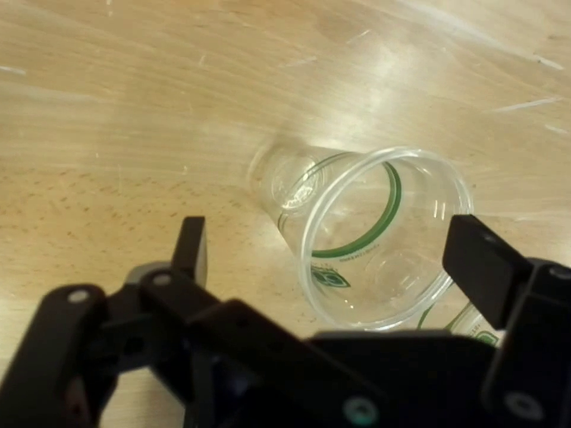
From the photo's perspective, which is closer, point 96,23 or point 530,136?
point 96,23

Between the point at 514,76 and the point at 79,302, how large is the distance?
1.256 feet

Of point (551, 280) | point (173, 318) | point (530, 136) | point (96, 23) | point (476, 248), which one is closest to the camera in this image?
point (173, 318)

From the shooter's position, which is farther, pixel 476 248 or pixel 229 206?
pixel 229 206

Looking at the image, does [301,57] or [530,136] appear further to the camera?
[530,136]

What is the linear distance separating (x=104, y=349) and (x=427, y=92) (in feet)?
1.013

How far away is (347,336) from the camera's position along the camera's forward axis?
0.096 metres

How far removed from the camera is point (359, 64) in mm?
312

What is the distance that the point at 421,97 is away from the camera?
1.116ft

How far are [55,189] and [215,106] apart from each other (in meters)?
0.112

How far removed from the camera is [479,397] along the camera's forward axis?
0.076 meters

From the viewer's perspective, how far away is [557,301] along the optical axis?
0.101 metres

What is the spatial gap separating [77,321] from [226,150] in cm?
21.3

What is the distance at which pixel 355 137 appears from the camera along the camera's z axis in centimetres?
32.8

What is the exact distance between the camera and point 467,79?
0.352 meters

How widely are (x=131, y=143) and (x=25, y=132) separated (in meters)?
0.059

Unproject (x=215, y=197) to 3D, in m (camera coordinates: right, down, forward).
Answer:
(-0.049, -0.011, 0.299)

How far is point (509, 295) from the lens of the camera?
0.425 feet

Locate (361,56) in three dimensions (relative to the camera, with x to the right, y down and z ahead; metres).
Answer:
(0.053, -0.111, 0.311)

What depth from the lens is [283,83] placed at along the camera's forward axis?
0.295 m

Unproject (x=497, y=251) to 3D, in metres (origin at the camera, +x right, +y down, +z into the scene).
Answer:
(0.063, 0.011, 0.134)

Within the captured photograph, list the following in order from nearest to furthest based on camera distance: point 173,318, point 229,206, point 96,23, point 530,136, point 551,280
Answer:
point 173,318, point 551,280, point 96,23, point 229,206, point 530,136

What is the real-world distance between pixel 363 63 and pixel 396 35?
0.104 feet
